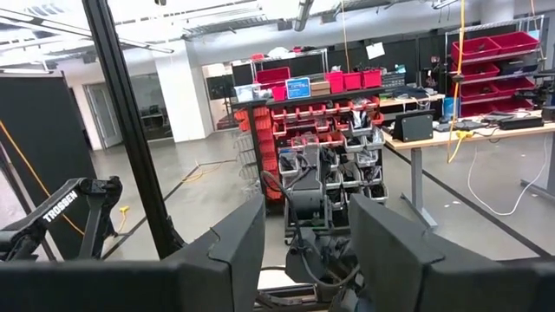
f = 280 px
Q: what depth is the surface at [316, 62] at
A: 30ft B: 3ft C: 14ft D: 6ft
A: C
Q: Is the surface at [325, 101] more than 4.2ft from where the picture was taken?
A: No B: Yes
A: B
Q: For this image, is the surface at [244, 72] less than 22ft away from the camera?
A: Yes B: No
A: A
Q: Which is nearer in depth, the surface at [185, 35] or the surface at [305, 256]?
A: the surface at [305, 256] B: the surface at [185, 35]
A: A
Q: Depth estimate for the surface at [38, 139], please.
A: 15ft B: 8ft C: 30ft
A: B
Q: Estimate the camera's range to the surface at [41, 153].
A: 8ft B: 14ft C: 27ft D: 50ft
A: A
